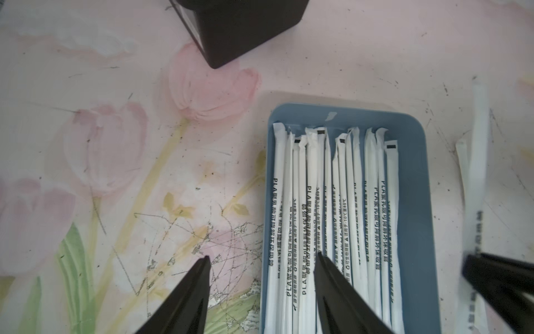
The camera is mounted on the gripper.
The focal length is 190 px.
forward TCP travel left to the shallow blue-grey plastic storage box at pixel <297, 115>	15.8 centimetres
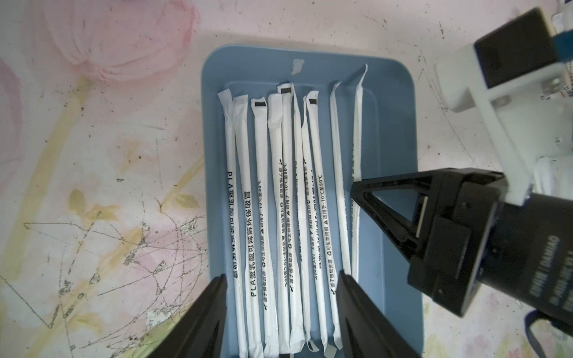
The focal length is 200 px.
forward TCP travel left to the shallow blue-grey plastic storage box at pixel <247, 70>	13.1 centimetres
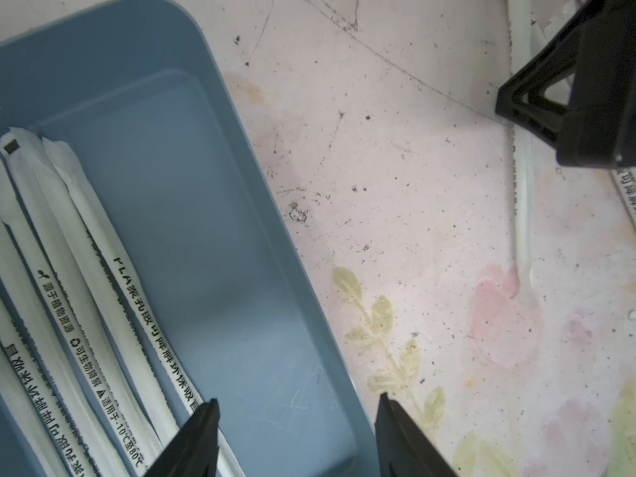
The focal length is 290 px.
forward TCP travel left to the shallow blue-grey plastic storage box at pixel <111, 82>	11.8 centimetres
